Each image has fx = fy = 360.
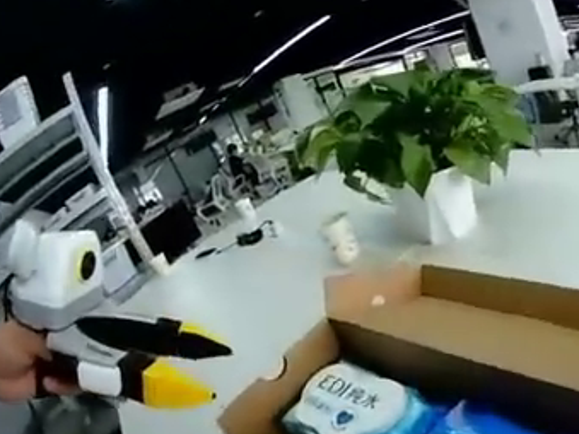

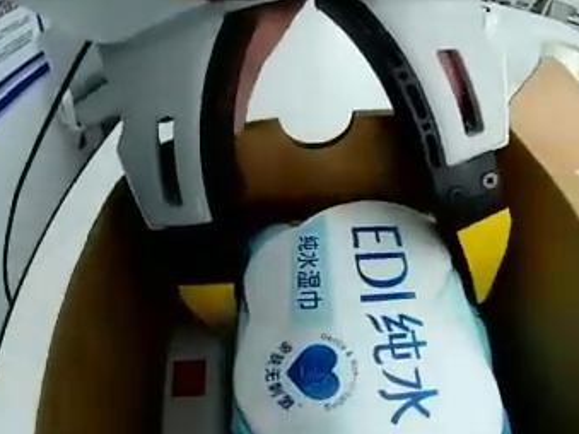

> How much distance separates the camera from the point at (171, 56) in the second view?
0.08 m, roughly.
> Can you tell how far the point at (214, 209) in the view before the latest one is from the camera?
Somewhere near 5.29 m.
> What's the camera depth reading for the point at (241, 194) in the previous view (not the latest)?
5.56 m, roughly.
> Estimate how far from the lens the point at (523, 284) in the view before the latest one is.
That's 0.31 m.
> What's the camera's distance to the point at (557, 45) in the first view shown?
The point at (557, 45) in the first view shown sits about 3.71 m away.
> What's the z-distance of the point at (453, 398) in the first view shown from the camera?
The camera is 0.23 m from the point at (453, 398) in the first view shown.
